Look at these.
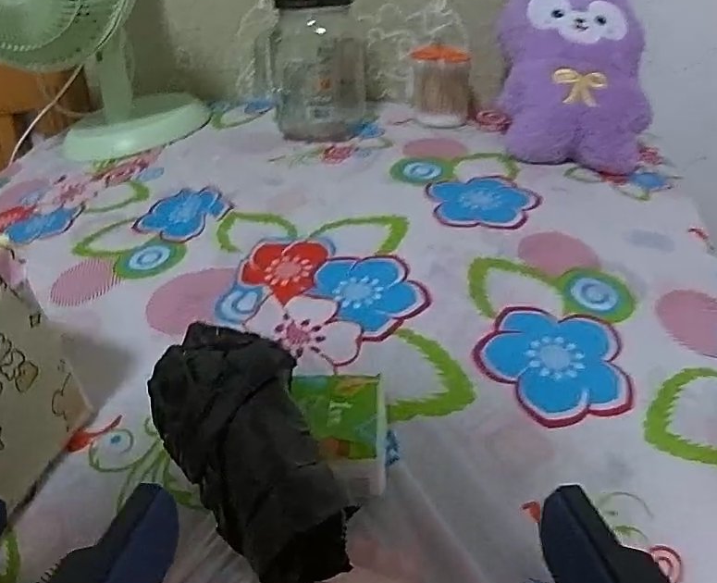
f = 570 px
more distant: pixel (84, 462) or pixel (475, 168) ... Pixel (475, 168).
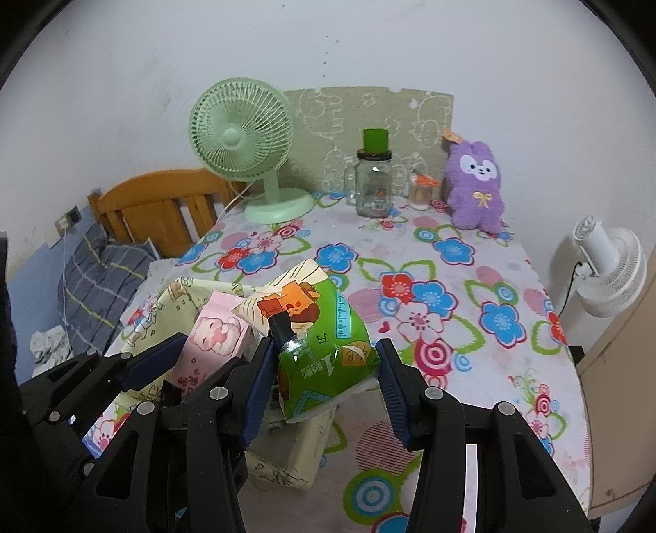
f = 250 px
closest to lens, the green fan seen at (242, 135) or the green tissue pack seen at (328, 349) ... The green tissue pack.
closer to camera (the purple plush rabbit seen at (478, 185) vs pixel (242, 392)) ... Pixel (242, 392).
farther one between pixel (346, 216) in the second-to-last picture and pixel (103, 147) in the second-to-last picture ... Pixel (103, 147) in the second-to-last picture.
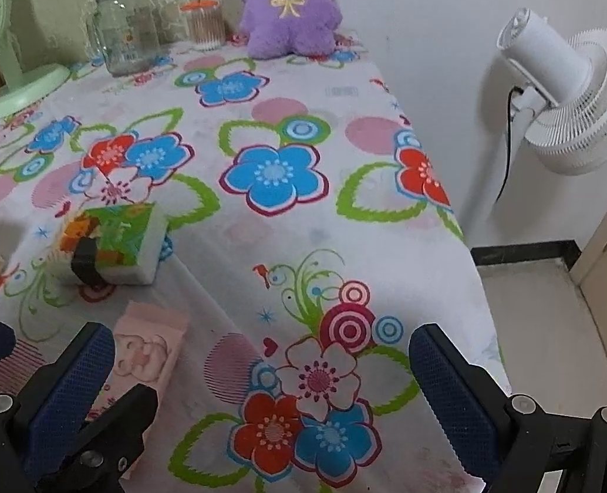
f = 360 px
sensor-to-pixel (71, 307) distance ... 19.0 cm.
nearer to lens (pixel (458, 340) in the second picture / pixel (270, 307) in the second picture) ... Pixel (270, 307) in the second picture.
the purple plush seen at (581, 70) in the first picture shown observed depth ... 43.4 cm.
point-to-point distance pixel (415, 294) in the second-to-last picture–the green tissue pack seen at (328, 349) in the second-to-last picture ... 27.0 cm.
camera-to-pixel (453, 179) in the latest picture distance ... 80.5 cm.
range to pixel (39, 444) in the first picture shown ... 21.0 cm.
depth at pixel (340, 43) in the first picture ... 47.7 cm.
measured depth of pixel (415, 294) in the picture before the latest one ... 34.8 cm.
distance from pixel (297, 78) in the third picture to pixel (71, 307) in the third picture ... 33.6 cm.
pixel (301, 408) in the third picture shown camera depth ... 15.7 cm.
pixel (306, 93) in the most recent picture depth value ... 35.9 cm.
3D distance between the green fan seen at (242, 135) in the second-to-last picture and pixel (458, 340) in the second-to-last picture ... 46.4 cm.
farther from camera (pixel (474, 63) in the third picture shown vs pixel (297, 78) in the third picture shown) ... Pixel (474, 63) in the third picture shown.
